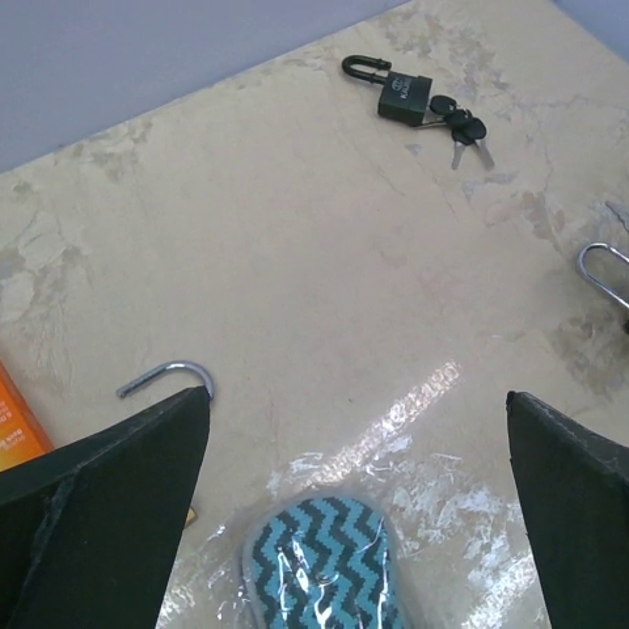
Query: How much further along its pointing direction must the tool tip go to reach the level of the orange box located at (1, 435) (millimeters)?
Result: 81 mm
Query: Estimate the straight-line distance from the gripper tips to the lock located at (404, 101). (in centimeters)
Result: 43.7 cm
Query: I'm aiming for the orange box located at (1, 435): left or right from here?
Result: left
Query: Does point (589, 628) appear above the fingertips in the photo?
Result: no
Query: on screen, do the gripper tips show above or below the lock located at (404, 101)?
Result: below
